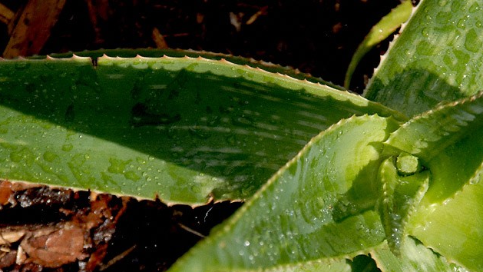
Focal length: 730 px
the wood chip near (55, 246) distance from lens: 47 centimeters.
the aloe leaf near (300, 210) camera range: 31 centimeters.
camera depth of the spot at pixel (343, 8): 51 centimeters.
